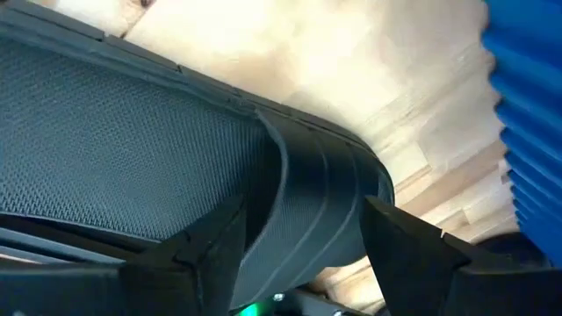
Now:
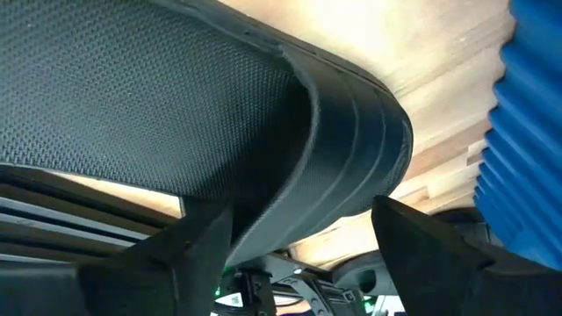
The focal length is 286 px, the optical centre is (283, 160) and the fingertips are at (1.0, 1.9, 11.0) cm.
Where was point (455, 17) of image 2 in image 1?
[438, 50]
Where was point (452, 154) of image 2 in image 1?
[482, 174]
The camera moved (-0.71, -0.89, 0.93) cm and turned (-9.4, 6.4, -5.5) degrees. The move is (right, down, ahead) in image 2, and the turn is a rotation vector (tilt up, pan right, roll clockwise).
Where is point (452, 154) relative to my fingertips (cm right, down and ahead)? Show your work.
Match in image 1: (482, 174)
Lens distortion: small
Corrected for the turn = (482, 174) rotated by (9.4, -6.4, 5.5) degrees = (438, 144)
Disparity in x = 438 - 452 = -14 px
Pixels from centre = 438 - 283 = 155 px
Depth = (focal length × move right - pixels from centre × move ahead) / disparity = (286 × (-0.71) - 155 × 0.93) / (-14) = (-203.06 - 144.15) / (-14) = -347.21 / (-14) = 24.8 cm
Right of the camera ≈ 14.9 cm
Down from the camera ≈ -0.5 cm
Offset = (right, down, depth) - fingertips = (14.9, -0.5, 24.8) - (1.0, 1.9, 11.0) = (13.9, -2.4, 13.8) cm
If I closed now, would that point be between the fingertips? no
